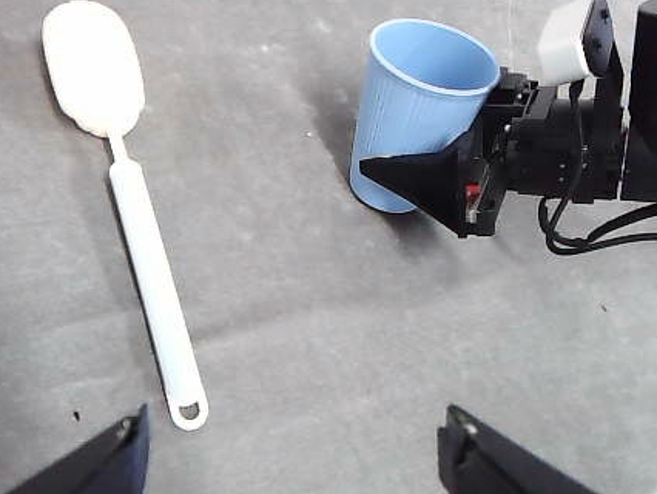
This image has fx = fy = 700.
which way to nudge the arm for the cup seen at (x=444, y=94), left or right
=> right
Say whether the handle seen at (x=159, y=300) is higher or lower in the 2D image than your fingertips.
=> higher
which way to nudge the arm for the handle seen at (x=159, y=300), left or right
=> left
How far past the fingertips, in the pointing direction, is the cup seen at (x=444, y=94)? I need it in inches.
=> 11.5
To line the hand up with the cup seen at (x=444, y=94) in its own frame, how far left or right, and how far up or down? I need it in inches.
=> right by 3.3, up by 1.4
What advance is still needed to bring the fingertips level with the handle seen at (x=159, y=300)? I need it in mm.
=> 235
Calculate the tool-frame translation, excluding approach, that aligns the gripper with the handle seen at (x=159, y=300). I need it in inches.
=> left by 2.9, down by 2.6
